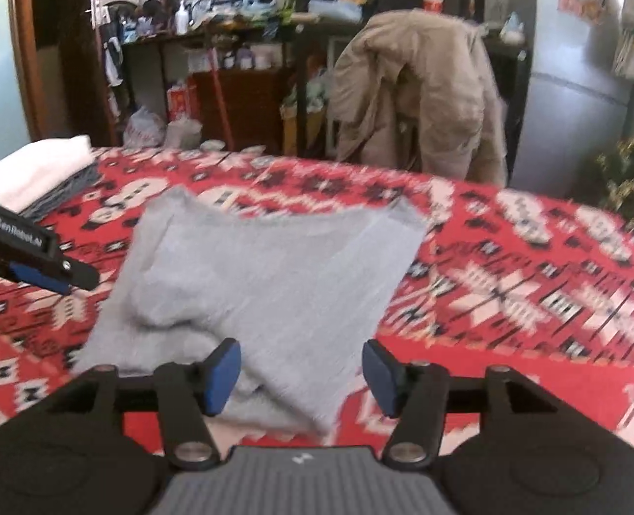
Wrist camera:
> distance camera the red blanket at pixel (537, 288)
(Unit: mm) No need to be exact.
The depth is 294 mm.
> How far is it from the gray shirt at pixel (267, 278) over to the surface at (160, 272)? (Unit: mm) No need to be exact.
Looks like 82 mm.
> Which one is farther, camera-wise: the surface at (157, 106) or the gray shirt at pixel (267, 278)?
Looks like the surface at (157, 106).
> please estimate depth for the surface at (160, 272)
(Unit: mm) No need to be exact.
Roughly 259 mm from the viewpoint.
